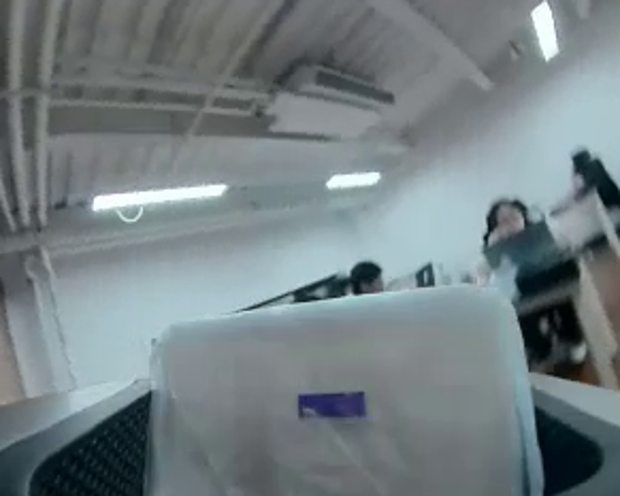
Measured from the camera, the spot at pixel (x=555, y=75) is two hundred eighty-nine centimetres away.
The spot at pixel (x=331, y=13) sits one hundred ninety-three centimetres from the camera.
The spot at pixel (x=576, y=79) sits two hundred seventy-four centimetres from the camera.
